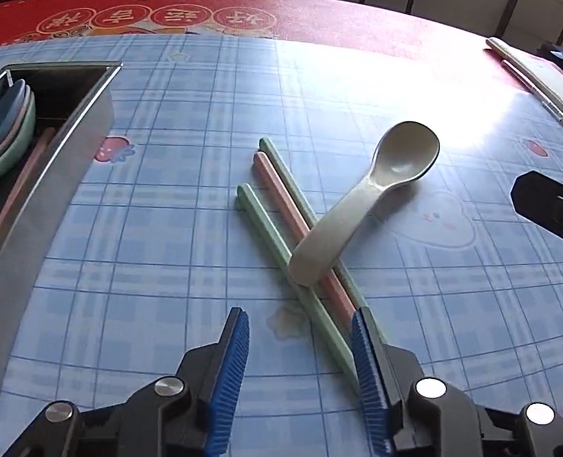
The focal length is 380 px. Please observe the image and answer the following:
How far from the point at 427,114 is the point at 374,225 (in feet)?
0.488

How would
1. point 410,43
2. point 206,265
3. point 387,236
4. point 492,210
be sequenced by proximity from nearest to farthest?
point 206,265 < point 387,236 < point 492,210 < point 410,43

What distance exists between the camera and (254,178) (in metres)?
0.204

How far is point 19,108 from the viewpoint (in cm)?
17.1

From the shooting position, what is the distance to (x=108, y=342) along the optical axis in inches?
5.24

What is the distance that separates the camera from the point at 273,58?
1.006 feet

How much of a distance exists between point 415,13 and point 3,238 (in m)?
1.396

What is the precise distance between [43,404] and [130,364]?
0.041 metres

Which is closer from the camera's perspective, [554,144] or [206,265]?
[206,265]

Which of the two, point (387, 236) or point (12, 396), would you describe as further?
point (387, 236)

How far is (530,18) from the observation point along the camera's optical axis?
1.095 meters

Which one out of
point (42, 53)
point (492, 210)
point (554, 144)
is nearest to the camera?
point (492, 210)

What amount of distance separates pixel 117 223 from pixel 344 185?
124 millimetres

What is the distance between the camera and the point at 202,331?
143 millimetres

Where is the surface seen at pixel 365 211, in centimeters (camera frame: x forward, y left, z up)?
(16.7, -3.8, 0.8)

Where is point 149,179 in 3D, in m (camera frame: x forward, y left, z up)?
(0.192, 0.071, 0.026)

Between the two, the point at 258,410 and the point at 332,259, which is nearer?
the point at 258,410

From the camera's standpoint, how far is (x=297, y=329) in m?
0.149

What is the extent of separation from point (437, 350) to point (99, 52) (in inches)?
13.59

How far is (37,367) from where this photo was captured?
11.9 cm

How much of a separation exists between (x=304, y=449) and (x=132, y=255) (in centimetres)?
11.0

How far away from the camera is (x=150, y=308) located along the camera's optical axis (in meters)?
0.146

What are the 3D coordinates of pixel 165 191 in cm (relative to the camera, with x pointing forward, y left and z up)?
(18.9, 6.0, 1.9)
